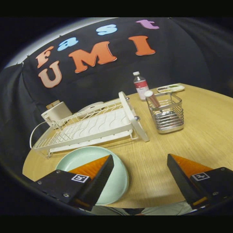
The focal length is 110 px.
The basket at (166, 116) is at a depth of 256 mm.
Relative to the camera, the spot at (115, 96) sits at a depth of 834 mm.
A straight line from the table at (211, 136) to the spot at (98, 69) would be 820 mm long.
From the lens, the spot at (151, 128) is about 299 mm away.
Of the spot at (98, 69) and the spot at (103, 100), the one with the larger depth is the spot at (103, 100).
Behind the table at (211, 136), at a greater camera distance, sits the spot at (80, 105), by 741 mm.
